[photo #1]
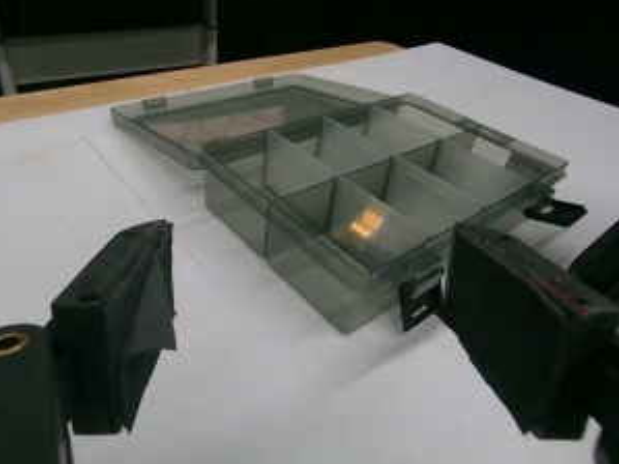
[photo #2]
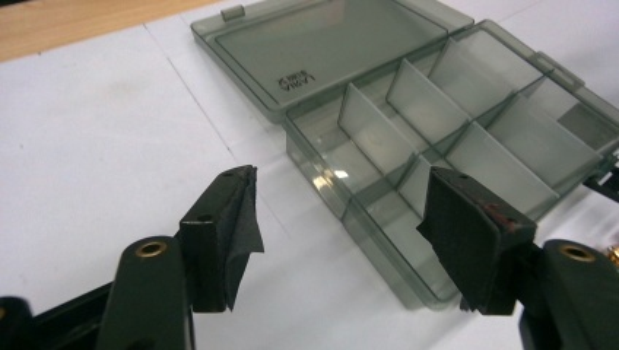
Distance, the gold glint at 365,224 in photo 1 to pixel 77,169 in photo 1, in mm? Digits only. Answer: 197
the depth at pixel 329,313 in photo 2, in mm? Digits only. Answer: 171
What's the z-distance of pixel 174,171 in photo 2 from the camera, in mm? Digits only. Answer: 204
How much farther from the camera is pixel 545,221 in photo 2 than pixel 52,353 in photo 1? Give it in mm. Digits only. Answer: 149
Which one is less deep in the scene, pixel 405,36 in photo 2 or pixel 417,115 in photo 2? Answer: pixel 417,115 in photo 2
